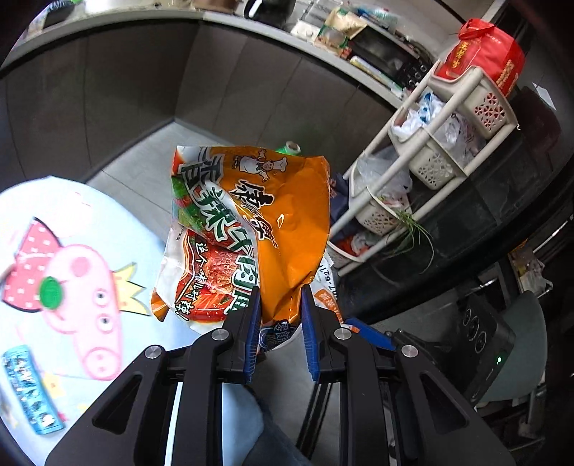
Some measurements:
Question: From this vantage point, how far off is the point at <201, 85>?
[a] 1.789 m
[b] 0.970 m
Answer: b

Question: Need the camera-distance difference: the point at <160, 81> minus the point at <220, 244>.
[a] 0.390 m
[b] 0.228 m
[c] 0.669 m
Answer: c

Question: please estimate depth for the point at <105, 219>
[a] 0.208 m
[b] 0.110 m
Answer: a

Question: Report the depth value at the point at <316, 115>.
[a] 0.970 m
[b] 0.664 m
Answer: a

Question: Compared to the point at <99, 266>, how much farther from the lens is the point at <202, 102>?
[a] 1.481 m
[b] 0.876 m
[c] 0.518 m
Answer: b

